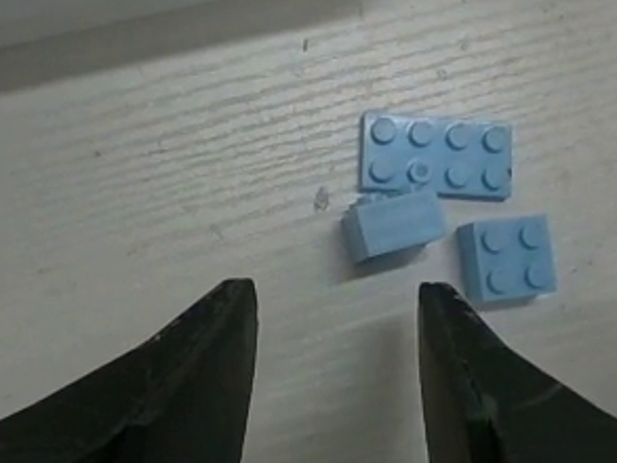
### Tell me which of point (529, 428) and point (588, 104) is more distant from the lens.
Point (588, 104)

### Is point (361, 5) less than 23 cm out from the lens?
Yes

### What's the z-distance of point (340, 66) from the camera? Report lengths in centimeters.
17.0 cm

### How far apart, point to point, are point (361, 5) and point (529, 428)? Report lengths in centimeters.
11.4 cm

